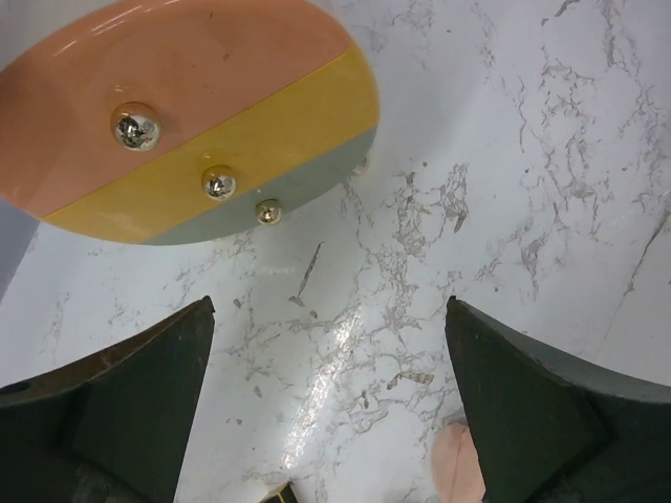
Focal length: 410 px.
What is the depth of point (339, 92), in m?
0.235
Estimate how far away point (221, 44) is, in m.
0.178
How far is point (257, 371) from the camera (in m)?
0.385
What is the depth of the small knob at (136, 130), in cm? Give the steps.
Actual span ≈ 2.2 cm
Opposite edges: (136, 103), (136, 151)
Apparent span = 151 − 103 = 48 px
Depth = focal length × actual span ÷ apparent span = 410 × 2.2 ÷ 48 = 18.8 cm
